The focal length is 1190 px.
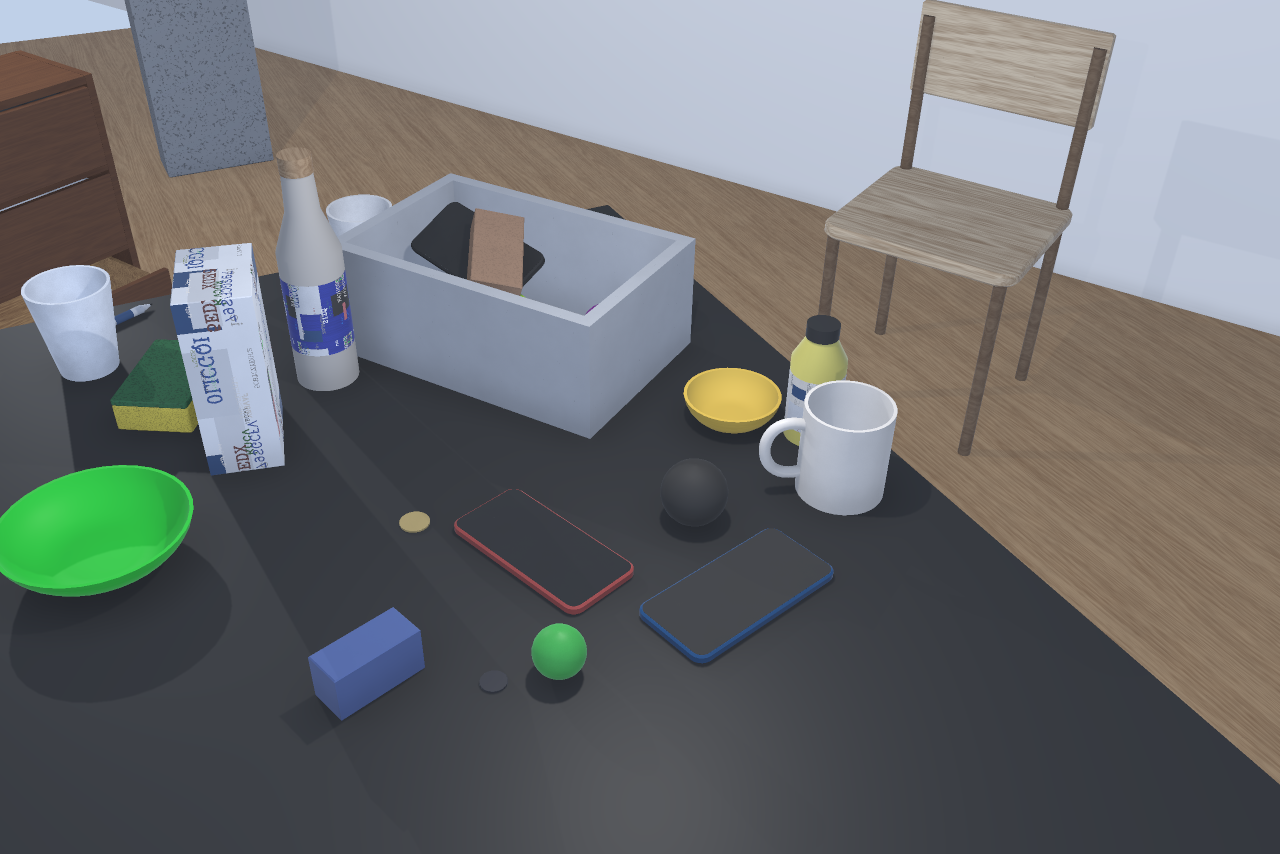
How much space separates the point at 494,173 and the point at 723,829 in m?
3.378

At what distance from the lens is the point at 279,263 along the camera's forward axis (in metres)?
1.086

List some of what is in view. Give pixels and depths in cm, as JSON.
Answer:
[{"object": "coin", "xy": [414, 522], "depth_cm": 99.3}, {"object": "phone", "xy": [735, 594], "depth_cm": 92.1}]

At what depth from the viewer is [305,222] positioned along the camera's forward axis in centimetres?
106.5

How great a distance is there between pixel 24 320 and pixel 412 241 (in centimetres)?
146.8

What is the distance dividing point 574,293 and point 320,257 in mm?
292

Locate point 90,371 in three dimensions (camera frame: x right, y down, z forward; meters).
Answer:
(-0.535, -0.054, 1.156)

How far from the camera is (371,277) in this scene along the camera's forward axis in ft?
3.731

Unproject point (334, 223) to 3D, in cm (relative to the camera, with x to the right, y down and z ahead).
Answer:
(-32.7, -21.8, 127.1)

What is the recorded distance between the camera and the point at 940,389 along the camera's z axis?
2.902m

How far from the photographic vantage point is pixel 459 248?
119.6 cm

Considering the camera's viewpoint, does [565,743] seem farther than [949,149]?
No

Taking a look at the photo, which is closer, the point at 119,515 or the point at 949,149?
the point at 119,515

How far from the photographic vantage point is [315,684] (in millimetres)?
830

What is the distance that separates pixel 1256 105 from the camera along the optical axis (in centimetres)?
291.1

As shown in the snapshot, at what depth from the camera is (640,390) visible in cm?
116.6

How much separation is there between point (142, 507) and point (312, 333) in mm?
227

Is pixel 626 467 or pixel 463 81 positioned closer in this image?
pixel 626 467
